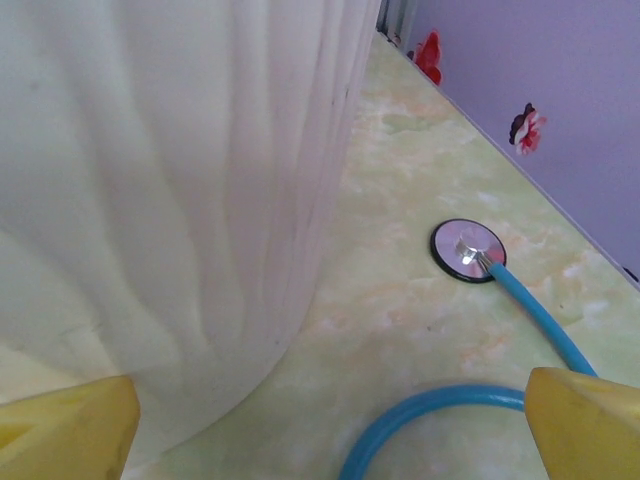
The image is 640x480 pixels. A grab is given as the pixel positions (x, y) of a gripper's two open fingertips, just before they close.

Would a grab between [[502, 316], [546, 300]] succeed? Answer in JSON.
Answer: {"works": true}

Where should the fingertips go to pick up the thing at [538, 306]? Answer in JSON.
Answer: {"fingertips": [[444, 294], [543, 288]]}

